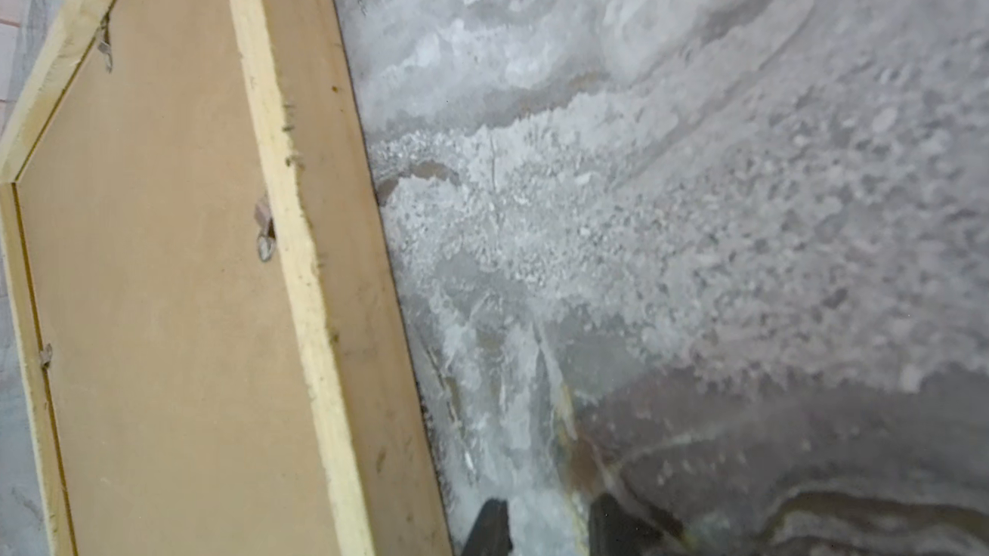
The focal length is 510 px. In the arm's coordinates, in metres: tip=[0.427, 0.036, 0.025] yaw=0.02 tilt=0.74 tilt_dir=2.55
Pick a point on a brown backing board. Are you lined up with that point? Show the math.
Brown backing board: pixel (237, 477)
Spot straight below the gripper: (574, 498)
Error right in the picture: about -0.127 m
Error up in the picture: about -0.029 m, after correcting for the viewing angle (in raw pixels, the point is above the landing spot)
Picture right, in the arm's axes = (cos(yaw), sin(yaw)) = (cos(0.02), sin(0.02)) = (1.000, 0.020)
Picture up, in the arm's axes = (-sin(yaw), cos(yaw)) = (-0.020, 1.000)
Move = error right * picture right + error up * picture up = -0.127 * (1.000, 0.020) + (-0.029) * (-0.020, 1.000) = (-0.126, -0.032) m
Goal = tip + move = (0.427, 0.036) + (-0.126, -0.032) = (0.301, 0.004) m
Distance to move = sqrt((-0.126)^2 + (-0.032)^2) = 0.130 m
Lined up (within 0.02 m)? 0.130 >= 0.02, so no
